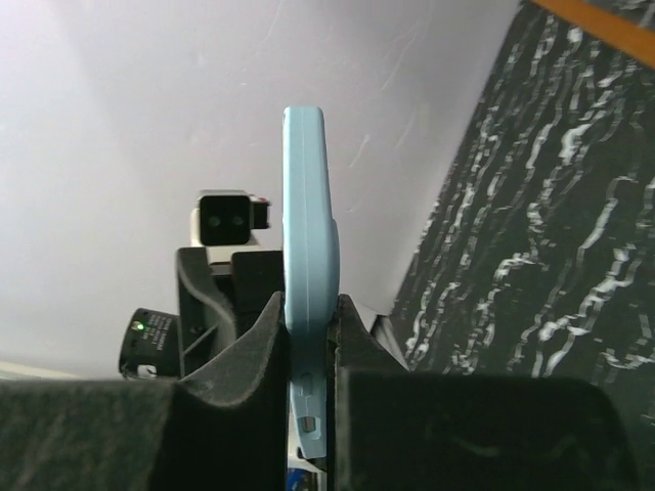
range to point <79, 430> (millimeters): 31
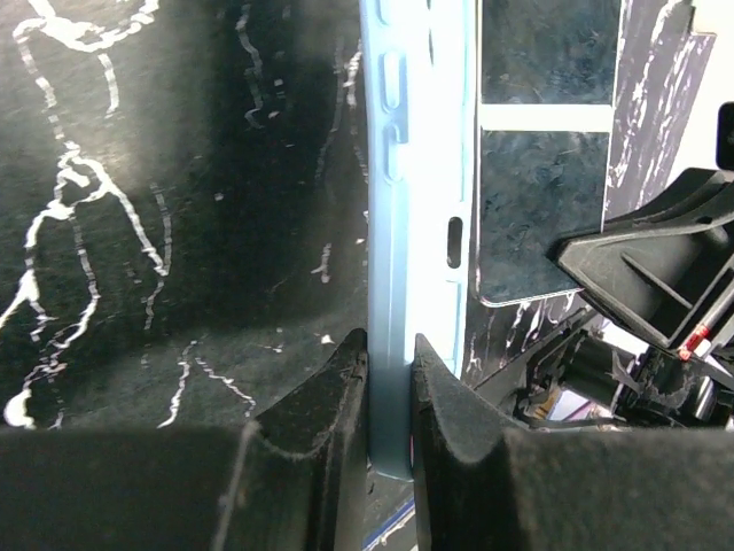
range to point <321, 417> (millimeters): 83
